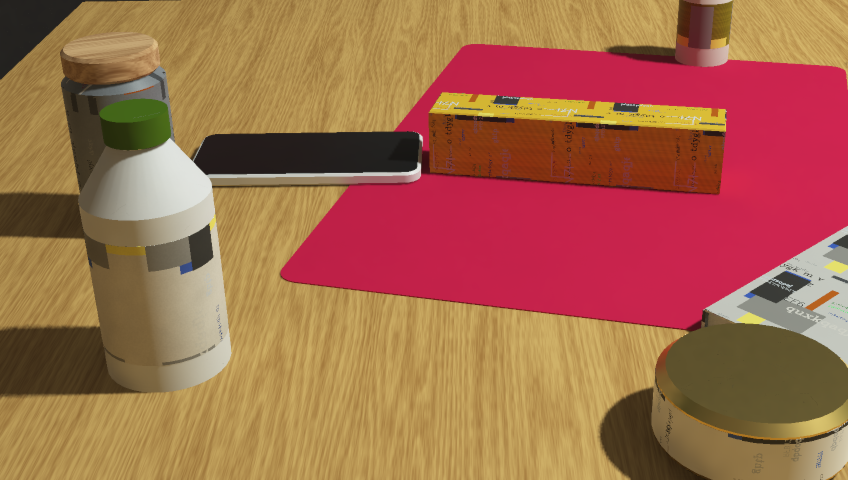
Measured from the camera, the phone at <311, 158> is 78.4 cm away.
Between the box at <578, 142> and the can at <752, 404>, the one that lies farther from the camera is the box.
The distance from the camera to the bottle at <153, 255> is 52.6 cm.
Measured from the camera, the spot at pixel <387, 334> is 60.1 cm away.
In the depth comparison of the spot at pixel <612, 158> and the spot at pixel <806, 443>, the closer one is the spot at pixel <806, 443>.
The Euclidean distance from the bottle at <153, 255> to the box at <578, 142> measures 31.5 cm.
